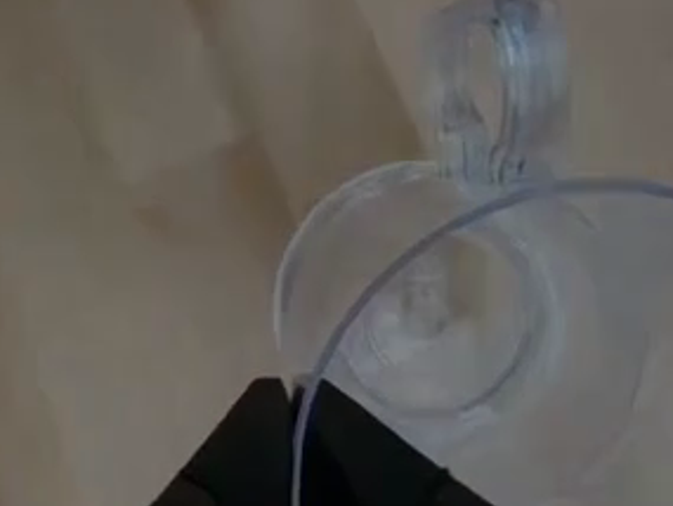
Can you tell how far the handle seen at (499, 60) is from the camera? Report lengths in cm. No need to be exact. Roughly 25 cm
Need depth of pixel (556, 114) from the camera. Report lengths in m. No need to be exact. Roughly 0.25 m
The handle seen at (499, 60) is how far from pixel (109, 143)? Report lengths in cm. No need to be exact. Roughly 13 cm
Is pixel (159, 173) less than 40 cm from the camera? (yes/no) Yes
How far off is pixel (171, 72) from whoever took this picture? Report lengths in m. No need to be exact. Roughly 0.25 m
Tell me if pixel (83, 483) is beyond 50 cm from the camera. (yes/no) No
